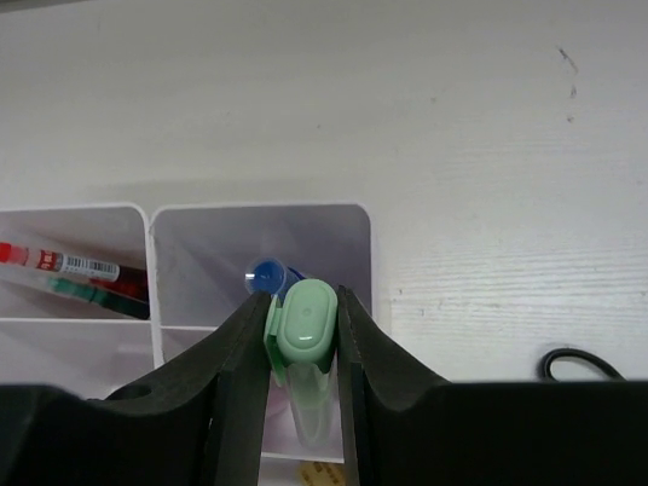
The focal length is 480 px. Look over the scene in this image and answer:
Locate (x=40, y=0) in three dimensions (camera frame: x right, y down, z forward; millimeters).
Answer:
(-287, -245, 474)

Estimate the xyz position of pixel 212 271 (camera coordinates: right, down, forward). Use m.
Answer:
(-0.056, 0.014, 0.238)

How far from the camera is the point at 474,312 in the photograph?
292 mm

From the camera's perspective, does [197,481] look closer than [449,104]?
Yes

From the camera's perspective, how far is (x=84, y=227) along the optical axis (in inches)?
8.94

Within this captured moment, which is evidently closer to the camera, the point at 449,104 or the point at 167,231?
the point at 167,231

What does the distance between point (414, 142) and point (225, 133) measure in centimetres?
14.5

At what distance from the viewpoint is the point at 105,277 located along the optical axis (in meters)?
0.25

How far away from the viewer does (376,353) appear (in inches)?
3.64

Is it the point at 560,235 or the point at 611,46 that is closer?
the point at 560,235

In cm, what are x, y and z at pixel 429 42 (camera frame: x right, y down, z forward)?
(8.1, -15.3, 36.2)

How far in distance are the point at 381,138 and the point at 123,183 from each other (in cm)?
20.4

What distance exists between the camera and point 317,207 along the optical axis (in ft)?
0.62

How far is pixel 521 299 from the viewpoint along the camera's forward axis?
290 millimetres

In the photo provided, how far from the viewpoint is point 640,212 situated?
0.29 m

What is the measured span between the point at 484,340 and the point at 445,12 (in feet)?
0.82

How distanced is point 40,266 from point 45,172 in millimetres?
203

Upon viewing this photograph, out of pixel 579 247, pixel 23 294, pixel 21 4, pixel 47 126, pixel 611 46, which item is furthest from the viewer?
pixel 21 4

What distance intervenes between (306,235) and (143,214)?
71mm

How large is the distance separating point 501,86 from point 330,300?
273 millimetres

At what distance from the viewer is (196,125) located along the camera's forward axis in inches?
14.96

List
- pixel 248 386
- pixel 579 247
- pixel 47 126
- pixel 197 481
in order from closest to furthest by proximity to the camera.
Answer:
pixel 197 481, pixel 248 386, pixel 579 247, pixel 47 126

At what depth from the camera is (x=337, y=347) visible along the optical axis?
0.13 meters
